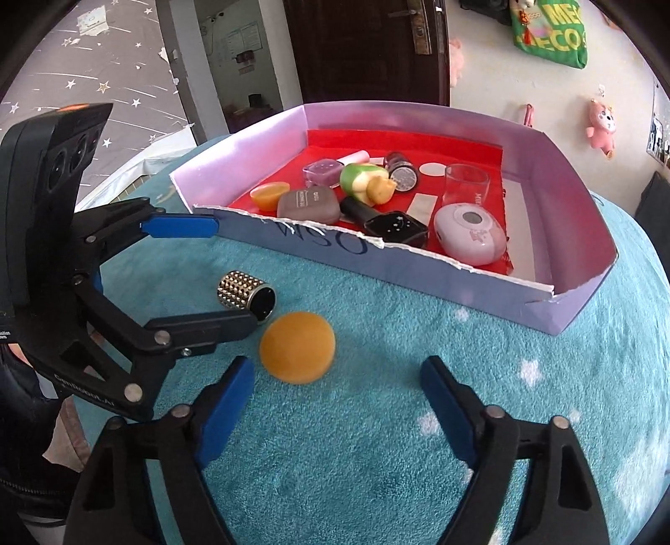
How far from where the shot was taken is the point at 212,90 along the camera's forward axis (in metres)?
1.551

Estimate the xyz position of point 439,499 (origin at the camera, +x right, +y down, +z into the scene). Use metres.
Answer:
(0.045, 0.090, 0.077)

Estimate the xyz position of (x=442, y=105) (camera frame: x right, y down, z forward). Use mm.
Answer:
(376, -651, 669)

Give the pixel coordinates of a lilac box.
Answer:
[578,201]

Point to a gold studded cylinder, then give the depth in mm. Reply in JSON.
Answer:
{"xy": [245, 294], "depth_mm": 137}

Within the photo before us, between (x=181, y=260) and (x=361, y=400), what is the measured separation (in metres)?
0.198

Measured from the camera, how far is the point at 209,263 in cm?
19.7

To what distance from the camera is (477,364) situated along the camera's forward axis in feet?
0.376

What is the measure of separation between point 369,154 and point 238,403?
29.9 cm

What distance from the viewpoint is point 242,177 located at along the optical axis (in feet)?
0.836

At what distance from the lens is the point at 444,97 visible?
0.646 metres

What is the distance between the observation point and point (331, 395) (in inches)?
4.65

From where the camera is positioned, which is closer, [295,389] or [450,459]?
[450,459]

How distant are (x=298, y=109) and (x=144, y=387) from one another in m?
0.357

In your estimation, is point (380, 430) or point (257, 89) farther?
point (257, 89)

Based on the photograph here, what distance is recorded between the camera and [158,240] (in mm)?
243

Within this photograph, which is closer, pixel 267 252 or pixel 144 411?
pixel 144 411

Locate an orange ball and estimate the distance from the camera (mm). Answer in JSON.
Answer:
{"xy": [297, 348], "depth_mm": 118}

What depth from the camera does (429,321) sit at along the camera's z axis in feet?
0.445

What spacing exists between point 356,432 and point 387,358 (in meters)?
0.041
